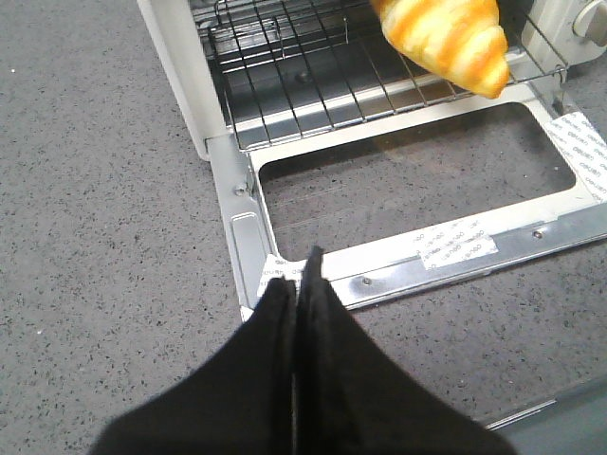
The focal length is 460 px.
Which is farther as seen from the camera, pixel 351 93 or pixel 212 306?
pixel 351 93

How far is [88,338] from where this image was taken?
32.8 cm

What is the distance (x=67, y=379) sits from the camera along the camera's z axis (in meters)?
0.314

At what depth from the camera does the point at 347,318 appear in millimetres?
98

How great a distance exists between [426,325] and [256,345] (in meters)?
0.257

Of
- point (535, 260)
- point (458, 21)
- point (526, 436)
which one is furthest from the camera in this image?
point (535, 260)

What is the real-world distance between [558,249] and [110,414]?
0.308 m

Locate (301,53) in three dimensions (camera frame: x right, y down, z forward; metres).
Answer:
(-0.003, -0.137, 0.417)

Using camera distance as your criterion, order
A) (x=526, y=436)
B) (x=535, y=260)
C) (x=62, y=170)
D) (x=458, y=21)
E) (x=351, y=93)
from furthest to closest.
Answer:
1. (x=62, y=170)
2. (x=351, y=93)
3. (x=535, y=260)
4. (x=458, y=21)
5. (x=526, y=436)

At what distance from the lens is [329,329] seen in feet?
0.299

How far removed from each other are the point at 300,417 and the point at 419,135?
1.139ft

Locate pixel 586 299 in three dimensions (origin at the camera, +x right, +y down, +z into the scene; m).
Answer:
(0.193, 0.063, 0.320)

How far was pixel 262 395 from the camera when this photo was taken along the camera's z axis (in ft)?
0.217

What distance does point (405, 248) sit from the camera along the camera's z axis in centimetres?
31.2

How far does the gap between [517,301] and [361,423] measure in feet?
0.982

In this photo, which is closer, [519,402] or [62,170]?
[519,402]

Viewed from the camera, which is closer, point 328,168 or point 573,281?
point 573,281

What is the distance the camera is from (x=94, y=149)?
1.399 feet

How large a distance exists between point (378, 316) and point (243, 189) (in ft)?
0.436

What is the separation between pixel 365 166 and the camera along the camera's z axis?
1.295 ft

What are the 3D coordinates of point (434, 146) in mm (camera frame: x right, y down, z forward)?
(112, -52, 401)

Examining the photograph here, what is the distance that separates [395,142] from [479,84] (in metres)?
0.099

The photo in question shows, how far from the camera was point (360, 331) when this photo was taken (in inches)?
3.65
